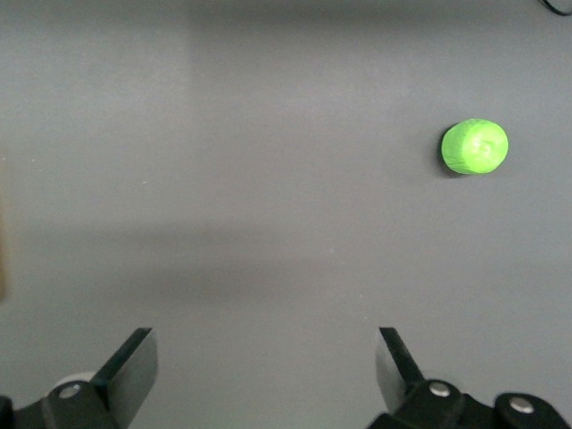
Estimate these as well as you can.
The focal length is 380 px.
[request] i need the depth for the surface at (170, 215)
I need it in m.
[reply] Approximately 0.55 m
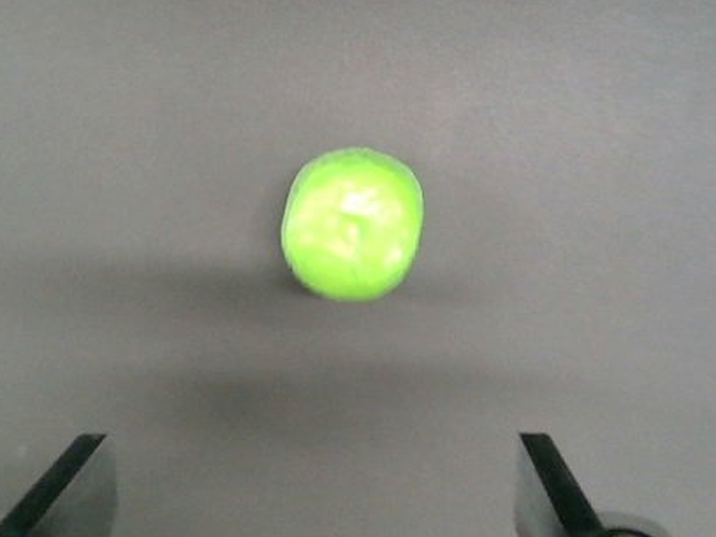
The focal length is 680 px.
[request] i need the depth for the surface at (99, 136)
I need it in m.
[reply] Approximately 0.36 m
